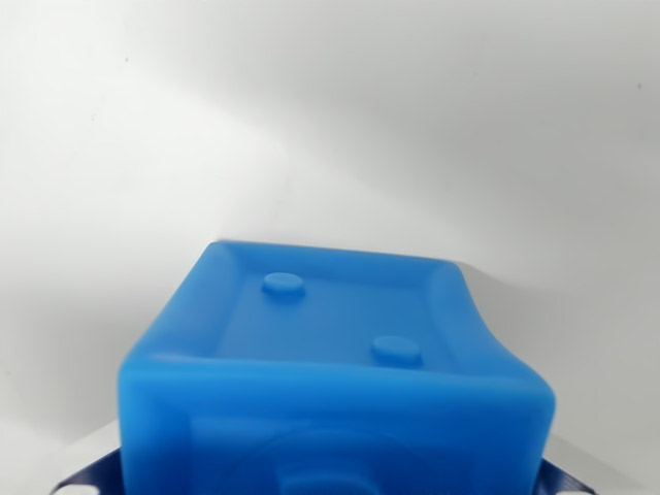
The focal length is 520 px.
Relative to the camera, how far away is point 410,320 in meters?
0.09

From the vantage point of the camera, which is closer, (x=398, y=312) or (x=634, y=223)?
(x=398, y=312)

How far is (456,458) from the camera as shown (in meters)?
0.07

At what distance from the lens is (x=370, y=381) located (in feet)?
0.22

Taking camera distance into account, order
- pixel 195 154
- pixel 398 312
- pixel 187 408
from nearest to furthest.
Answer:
pixel 187 408 < pixel 398 312 < pixel 195 154

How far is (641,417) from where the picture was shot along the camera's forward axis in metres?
0.12

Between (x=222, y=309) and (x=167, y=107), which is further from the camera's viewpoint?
(x=167, y=107)

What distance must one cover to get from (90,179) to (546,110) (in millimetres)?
95

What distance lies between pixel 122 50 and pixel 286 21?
33 millimetres

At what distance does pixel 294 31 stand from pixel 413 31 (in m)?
0.02

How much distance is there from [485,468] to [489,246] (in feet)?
0.17

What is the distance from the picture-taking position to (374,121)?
0.11 m

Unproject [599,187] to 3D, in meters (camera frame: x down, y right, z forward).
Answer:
(-0.013, 0.055, 0.110)

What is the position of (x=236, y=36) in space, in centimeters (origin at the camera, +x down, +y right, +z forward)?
(-4.2, -2.0, 10.3)

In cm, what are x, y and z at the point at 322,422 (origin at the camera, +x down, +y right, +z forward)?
(2.3, -0.2, 6.8)

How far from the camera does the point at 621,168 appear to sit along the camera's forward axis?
109 millimetres

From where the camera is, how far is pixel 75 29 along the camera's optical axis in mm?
103

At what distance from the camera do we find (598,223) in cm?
11.2

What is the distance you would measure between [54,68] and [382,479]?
0.10m

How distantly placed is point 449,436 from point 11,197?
101mm

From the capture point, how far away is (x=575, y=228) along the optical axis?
11.2cm

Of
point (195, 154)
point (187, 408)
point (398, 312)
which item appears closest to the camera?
point (187, 408)

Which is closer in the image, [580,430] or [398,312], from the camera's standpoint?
[398,312]
